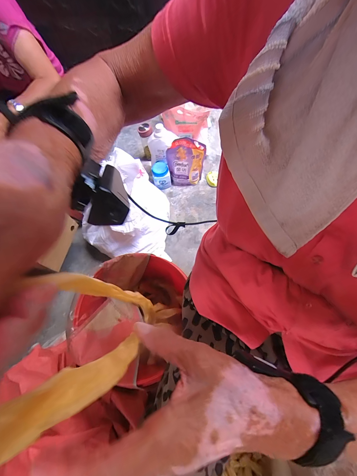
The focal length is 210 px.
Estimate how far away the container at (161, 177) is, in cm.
100.9
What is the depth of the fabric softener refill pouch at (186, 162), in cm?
95.5
